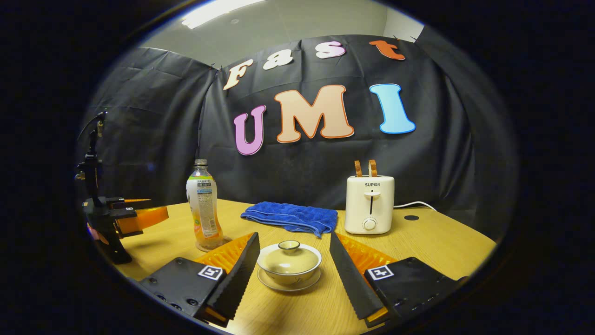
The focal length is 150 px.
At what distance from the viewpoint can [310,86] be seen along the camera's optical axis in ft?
2.339

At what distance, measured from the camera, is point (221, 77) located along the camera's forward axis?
1021 millimetres

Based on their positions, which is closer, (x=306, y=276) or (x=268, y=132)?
(x=306, y=276)

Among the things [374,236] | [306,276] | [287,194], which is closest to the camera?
[306,276]

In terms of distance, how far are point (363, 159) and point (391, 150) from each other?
14.4 centimetres

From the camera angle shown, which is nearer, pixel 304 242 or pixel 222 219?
pixel 304 242

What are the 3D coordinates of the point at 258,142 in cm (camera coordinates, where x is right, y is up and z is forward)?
(-23.4, 19.3, 86.1)

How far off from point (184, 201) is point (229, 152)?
1.847 ft

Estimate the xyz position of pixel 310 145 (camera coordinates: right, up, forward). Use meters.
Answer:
(0.066, 0.143, 0.737)

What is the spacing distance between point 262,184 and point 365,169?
1.893 feet

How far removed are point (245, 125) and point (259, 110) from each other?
152mm

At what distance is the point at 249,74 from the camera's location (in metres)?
0.913

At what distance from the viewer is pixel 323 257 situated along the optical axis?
26.6cm

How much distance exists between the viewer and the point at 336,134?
2.245 ft

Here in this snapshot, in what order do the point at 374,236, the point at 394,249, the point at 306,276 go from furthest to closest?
the point at 374,236
the point at 394,249
the point at 306,276

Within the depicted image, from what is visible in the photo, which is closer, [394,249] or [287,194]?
[394,249]

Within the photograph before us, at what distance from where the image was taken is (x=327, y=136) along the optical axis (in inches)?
27.56

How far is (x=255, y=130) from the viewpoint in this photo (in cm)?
86.5

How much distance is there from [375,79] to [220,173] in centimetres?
120.5

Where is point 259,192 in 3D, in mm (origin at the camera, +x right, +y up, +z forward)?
(-232, -155, 884)

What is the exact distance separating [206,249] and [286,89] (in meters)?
0.918

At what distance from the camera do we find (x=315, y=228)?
0.394 m

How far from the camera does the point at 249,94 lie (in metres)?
0.887
